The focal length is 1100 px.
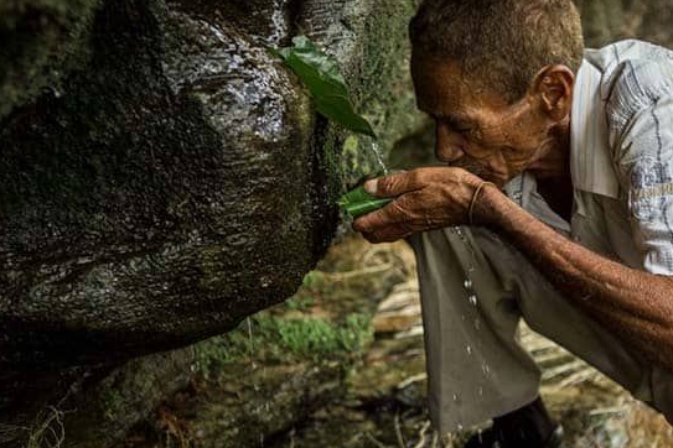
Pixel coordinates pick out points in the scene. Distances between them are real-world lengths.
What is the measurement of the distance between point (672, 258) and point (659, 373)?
0.36 meters

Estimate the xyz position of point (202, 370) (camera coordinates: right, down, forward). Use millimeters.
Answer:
(-387, 425, 3185)

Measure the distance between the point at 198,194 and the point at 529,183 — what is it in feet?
3.04

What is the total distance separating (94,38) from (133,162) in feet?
0.78

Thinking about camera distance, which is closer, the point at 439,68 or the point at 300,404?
the point at 439,68

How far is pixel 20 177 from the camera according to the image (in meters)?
2.07

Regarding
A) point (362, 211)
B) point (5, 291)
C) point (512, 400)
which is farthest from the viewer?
point (512, 400)

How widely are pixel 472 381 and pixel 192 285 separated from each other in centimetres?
95

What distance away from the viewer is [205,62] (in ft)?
6.80

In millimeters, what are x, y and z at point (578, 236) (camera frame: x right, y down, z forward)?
(569, 30, 2568)

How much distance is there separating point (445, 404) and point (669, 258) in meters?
0.91

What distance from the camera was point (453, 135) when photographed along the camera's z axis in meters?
2.43

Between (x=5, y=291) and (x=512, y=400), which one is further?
(x=512, y=400)

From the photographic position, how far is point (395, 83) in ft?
10.1

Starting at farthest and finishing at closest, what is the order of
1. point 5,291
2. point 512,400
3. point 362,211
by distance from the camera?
point 512,400
point 362,211
point 5,291

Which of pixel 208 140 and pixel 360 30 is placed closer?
pixel 208 140

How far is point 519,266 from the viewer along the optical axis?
2718mm

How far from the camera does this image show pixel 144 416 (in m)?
2.86

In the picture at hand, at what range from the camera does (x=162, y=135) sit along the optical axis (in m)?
2.07

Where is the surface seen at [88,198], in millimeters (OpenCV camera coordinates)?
(-468, -48, 2096)

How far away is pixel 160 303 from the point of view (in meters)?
2.20

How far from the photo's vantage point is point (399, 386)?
3.61m

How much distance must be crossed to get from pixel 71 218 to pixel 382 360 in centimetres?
191
